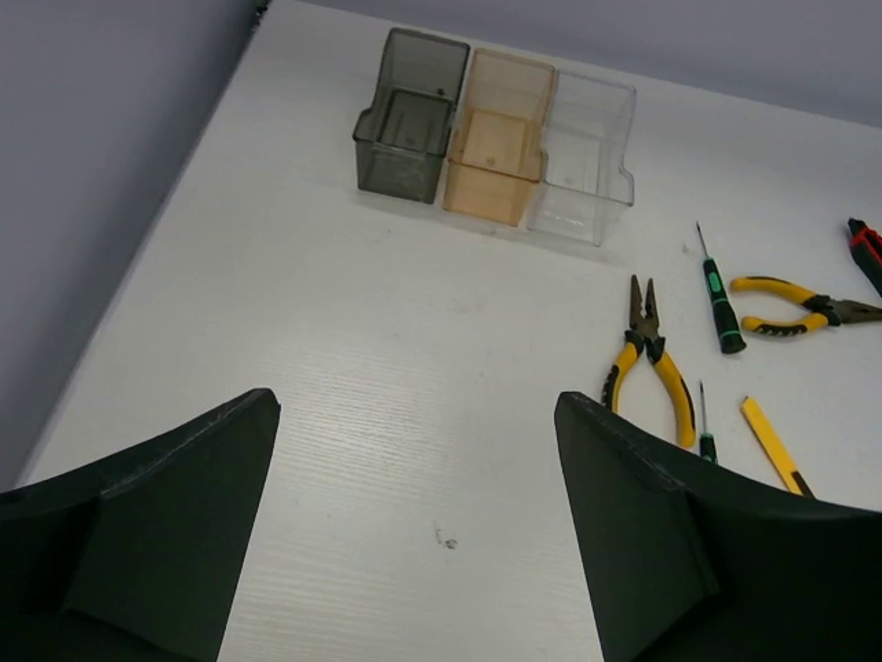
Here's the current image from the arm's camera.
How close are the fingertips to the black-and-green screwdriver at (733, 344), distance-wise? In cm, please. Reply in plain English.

The gap is 39.6 centimeters.

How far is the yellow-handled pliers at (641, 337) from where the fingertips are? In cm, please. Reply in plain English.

My estimate: 34.8 centimeters.

